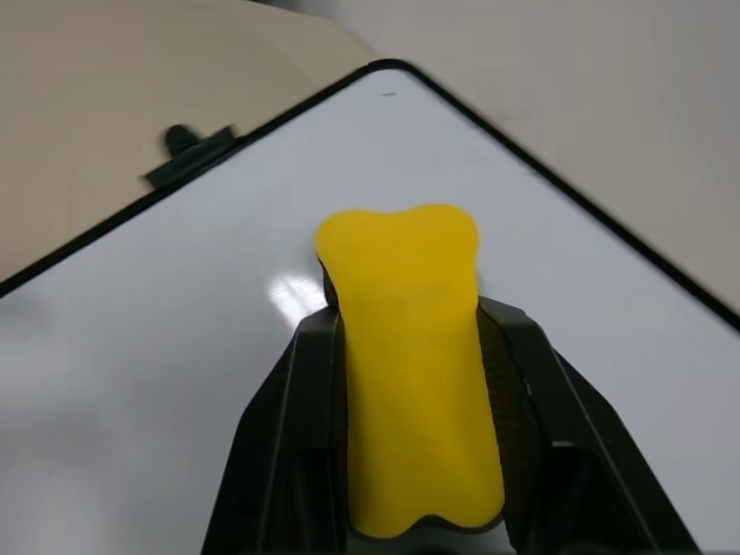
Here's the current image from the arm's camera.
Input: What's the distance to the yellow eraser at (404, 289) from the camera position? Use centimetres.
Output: 9.8 cm
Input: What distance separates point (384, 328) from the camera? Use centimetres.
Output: 9.4 cm
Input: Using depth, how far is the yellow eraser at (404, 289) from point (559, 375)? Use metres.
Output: 0.037 m
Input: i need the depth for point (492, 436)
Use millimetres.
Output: 85 mm
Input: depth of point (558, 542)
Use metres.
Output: 0.067 m
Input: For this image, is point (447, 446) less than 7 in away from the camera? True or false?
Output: true
